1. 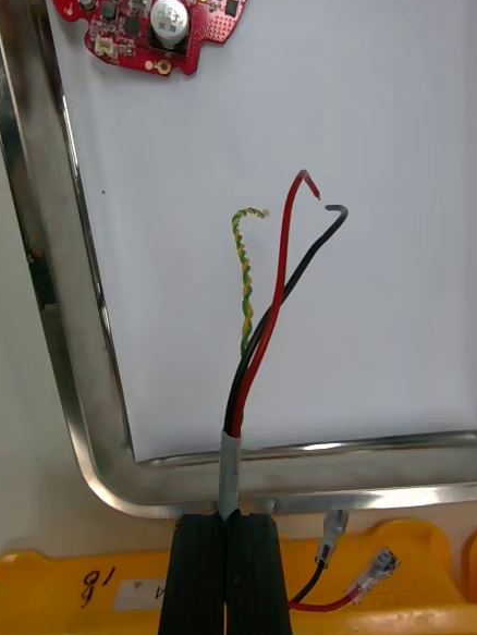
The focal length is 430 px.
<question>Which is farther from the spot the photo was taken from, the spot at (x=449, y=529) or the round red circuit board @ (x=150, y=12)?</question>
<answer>The spot at (x=449, y=529)</answer>
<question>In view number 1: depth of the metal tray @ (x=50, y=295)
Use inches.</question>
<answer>7.8 inches</answer>
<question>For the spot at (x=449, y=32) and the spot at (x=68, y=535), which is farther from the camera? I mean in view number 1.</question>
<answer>The spot at (x=68, y=535)</answer>
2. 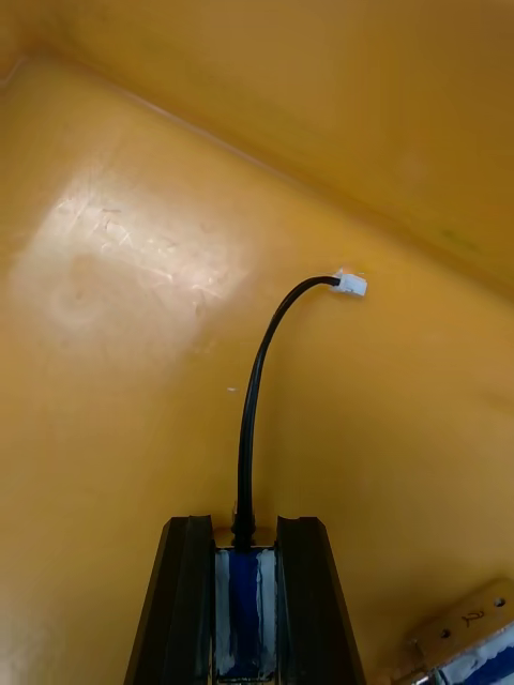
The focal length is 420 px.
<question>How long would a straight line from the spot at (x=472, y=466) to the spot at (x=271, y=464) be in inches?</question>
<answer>2.1 inches</answer>
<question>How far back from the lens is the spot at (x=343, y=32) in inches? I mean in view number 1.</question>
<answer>7.6 inches</answer>
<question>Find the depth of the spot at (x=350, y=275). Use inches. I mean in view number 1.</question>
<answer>8.7 inches</answer>
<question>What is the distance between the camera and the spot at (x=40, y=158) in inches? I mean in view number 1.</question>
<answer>7.5 inches</answer>
